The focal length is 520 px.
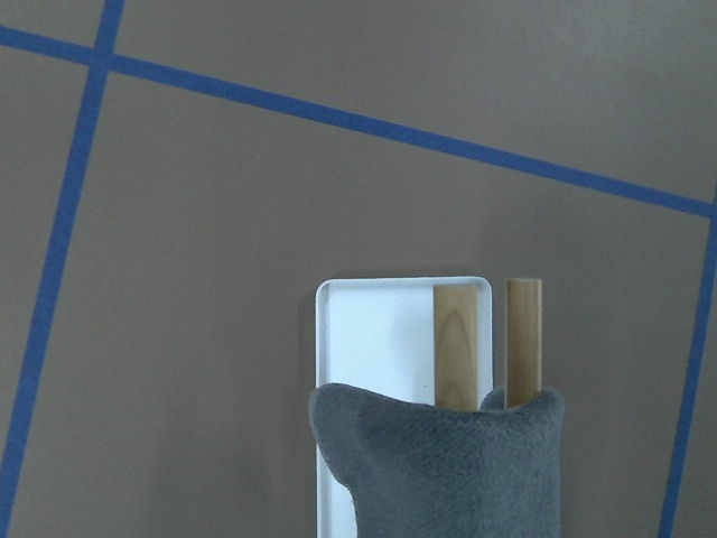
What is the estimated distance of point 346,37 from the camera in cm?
30.9

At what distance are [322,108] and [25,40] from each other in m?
0.16

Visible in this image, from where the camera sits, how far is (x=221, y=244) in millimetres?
295

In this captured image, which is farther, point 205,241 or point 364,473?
point 205,241

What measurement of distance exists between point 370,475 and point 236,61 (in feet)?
0.77

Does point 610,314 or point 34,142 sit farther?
point 610,314

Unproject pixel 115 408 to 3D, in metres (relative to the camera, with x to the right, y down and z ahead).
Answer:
(-0.133, 0.075, 0.285)

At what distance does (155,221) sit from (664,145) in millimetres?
327

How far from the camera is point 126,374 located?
11.27 inches

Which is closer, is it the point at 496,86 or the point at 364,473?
the point at 364,473

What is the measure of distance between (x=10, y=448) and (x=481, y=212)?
296mm

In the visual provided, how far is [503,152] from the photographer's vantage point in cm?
32.6

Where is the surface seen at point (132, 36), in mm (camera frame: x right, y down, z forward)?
(-125, -130, 287)

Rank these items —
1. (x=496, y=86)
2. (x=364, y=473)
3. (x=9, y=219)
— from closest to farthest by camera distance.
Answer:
1. (x=364, y=473)
2. (x=9, y=219)
3. (x=496, y=86)

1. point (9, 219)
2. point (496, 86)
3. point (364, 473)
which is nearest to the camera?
point (364, 473)

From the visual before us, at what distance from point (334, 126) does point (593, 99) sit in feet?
0.56

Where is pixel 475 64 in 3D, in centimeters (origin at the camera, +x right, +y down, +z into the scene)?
(7.2, -12.9, 32.3)

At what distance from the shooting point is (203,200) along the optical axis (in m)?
0.29

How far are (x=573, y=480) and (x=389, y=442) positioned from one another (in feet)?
0.72

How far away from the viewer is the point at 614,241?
0.34 m

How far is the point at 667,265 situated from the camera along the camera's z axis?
13.65 inches

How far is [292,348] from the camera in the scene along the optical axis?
0.992 ft

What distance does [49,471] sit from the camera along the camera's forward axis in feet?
0.92
